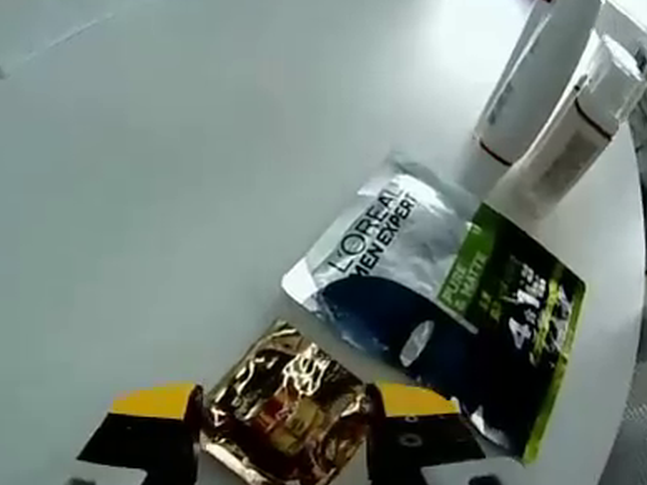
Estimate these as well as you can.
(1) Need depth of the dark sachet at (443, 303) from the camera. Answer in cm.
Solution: 16.5 cm
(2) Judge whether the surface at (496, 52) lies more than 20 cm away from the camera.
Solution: yes
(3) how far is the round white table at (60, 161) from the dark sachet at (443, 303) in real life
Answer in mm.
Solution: 237 mm
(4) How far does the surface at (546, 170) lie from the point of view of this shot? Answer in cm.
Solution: 18.0 cm
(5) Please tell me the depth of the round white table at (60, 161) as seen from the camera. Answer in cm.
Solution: 17.2 cm
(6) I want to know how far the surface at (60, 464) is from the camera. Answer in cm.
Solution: 9.7 cm
